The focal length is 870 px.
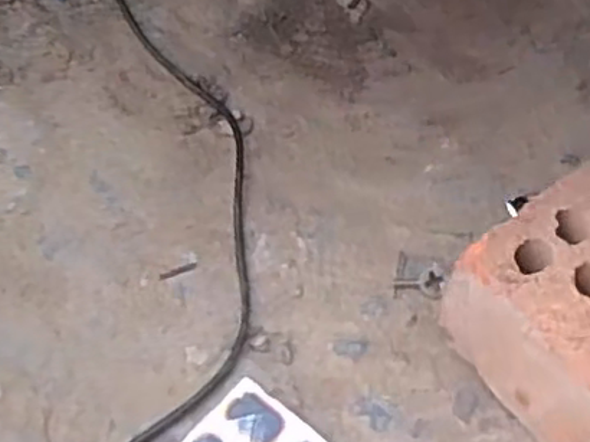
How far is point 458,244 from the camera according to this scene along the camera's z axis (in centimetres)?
54.3

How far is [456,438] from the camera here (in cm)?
47.7

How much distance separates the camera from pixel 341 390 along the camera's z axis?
49.0 cm

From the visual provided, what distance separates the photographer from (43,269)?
20.72 inches

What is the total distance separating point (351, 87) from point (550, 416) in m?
0.269

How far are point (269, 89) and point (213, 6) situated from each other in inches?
3.67

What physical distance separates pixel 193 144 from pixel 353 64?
0.132 meters

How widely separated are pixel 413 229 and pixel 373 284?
0.047 m

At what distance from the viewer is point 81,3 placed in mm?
642

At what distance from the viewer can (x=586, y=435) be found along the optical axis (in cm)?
42.4

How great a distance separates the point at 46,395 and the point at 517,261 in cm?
26.5

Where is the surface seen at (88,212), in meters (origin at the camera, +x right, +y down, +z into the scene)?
(-0.129, -0.006, 0.546)

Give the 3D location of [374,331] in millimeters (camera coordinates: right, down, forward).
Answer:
(47, 65, 510)

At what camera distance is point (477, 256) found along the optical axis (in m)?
0.433

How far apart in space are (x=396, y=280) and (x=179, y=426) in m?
0.153

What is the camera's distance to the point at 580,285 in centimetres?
43.3

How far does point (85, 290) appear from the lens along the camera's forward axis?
0.519 meters

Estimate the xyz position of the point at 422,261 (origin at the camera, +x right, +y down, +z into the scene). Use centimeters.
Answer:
(7.9, 2.5, 53.7)
